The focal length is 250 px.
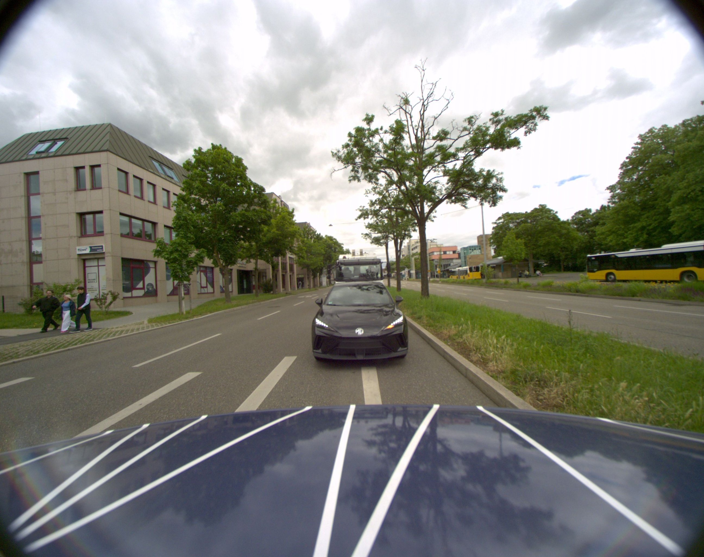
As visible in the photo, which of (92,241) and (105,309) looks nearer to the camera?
(105,309)

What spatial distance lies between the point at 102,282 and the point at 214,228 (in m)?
8.95

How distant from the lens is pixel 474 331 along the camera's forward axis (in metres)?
6.03

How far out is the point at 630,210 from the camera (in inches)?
984

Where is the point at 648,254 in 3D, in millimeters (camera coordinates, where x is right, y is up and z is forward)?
(24494, 2239, 20513)

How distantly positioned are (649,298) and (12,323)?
32767 millimetres

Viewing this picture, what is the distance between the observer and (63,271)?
694 inches

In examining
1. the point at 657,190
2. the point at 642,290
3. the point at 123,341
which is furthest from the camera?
the point at 657,190

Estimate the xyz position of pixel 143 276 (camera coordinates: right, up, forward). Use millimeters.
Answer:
(-16899, 355, 19914)

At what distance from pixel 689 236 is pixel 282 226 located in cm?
3825

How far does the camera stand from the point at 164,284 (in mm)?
21337

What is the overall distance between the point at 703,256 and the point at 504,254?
478 inches

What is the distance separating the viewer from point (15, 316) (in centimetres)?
1447

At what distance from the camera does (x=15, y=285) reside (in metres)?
18.0

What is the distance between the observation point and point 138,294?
1942 cm

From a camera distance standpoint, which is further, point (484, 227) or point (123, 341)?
point (484, 227)

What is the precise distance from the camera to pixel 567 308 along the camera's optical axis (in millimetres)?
11604

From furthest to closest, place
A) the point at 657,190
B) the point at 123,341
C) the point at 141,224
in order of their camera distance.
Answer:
the point at 657,190
the point at 141,224
the point at 123,341

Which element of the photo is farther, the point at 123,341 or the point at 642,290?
the point at 642,290

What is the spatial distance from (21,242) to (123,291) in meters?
7.96

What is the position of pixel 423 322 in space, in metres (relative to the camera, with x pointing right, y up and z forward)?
(2.28, -1.34, 8.10)

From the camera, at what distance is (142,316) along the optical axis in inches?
569

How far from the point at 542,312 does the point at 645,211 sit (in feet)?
91.1
